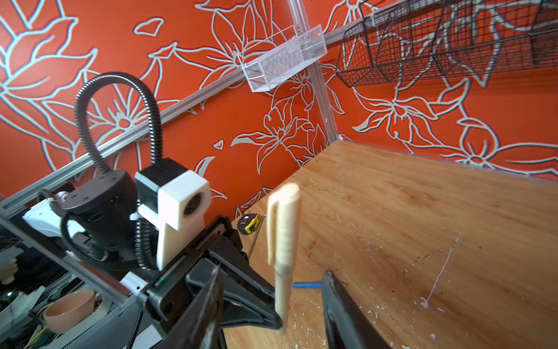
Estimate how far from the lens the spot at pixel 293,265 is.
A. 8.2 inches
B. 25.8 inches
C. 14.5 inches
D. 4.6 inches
D
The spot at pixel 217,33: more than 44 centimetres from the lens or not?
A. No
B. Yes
B
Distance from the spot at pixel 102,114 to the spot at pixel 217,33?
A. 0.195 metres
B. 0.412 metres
B
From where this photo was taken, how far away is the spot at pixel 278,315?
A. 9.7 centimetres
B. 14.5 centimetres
B
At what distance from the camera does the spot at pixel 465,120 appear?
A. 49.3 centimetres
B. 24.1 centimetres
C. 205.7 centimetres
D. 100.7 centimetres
A
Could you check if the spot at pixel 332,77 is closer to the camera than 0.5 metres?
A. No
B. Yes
A
